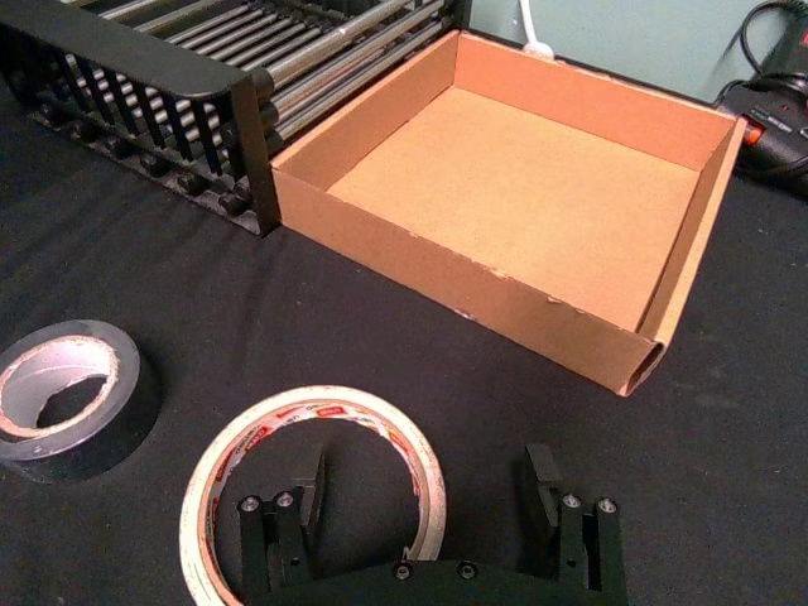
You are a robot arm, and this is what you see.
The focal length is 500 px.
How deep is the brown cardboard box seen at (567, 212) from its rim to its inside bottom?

38 mm.

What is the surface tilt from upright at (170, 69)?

89°.

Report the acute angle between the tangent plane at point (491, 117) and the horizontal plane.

1°.

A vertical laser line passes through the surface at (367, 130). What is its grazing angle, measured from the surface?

1°.

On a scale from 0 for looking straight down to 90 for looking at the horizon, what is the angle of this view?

39°.

